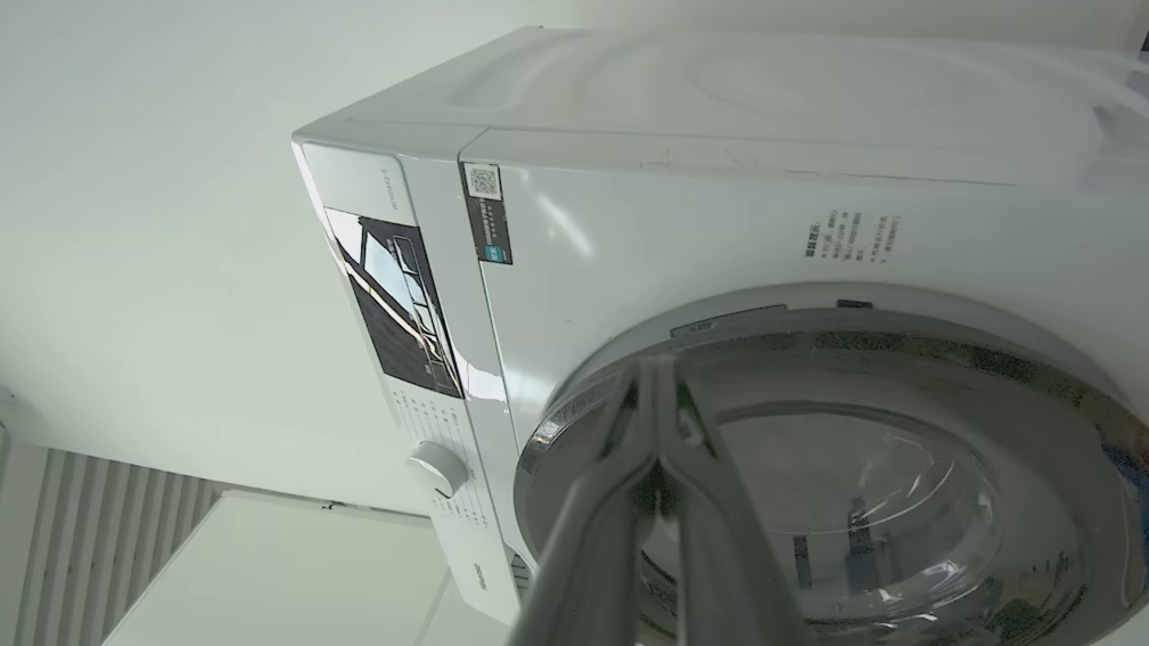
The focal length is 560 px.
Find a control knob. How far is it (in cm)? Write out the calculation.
Location: (435, 471)
Opposite edges: (416, 444), (457, 491)
Size in pixels = sqrt((457 - 416)^2 + (491 - 444)^2) = 62 px
Real size ≈ 5.8 cm
Depth = focal length * real size / size in pixels = 560 * 5.8 / 62 = 52.4 cm
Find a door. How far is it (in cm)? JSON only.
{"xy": [1113, 465], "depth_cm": 32.7}
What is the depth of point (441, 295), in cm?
39.7
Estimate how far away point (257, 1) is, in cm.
84.6
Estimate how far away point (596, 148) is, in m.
0.338
